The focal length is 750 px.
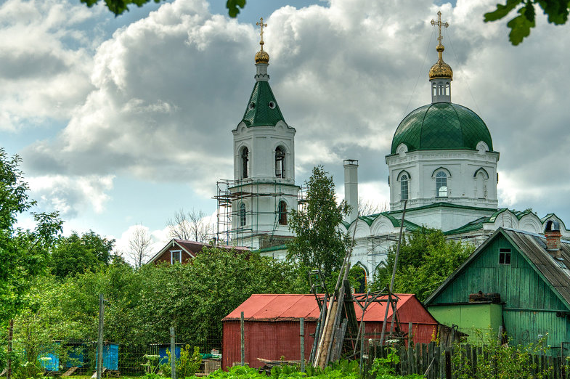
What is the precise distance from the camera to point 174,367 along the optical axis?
18.2m

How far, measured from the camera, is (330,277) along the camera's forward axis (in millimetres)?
34924

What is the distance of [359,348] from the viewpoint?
63.3 feet

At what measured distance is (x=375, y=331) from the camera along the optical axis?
22754 millimetres

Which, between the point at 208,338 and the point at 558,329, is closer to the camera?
the point at 558,329

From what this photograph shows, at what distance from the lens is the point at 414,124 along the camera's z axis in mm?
50091

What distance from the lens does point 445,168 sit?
48488mm

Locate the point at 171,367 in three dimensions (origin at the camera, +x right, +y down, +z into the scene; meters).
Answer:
(-2.89, 4.53, 19.37)

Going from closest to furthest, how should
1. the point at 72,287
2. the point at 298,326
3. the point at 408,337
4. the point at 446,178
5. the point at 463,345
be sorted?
1. the point at 463,345
2. the point at 408,337
3. the point at 298,326
4. the point at 72,287
5. the point at 446,178

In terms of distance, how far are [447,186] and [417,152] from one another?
9.86 feet

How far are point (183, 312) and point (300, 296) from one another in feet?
23.0

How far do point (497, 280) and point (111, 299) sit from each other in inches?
702

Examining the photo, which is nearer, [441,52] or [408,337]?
[408,337]

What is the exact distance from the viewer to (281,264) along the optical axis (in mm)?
33141

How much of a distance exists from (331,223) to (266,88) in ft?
67.9

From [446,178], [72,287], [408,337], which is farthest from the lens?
[446,178]

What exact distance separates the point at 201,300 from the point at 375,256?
67.7 feet

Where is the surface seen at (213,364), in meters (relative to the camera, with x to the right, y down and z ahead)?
(-2.40, 5.92, 25.63)

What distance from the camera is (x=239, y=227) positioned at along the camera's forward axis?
57.6 m

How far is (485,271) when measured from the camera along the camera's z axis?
27215 millimetres

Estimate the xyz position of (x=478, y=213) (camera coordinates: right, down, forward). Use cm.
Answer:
(1244, 157, 4762)

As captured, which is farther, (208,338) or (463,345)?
(208,338)

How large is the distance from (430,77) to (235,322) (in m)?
33.8
